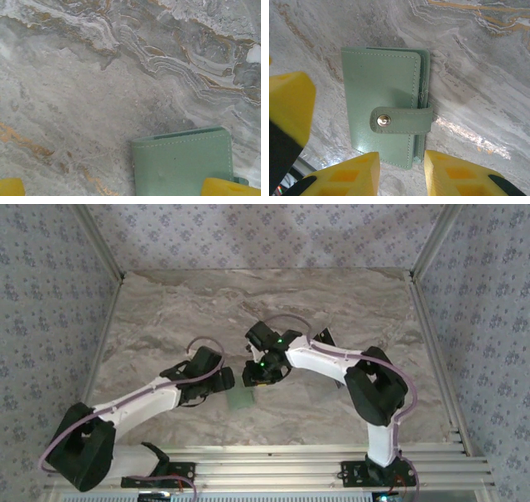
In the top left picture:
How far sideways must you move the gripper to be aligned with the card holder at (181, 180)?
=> 4.6 cm right
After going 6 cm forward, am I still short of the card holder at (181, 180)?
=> No
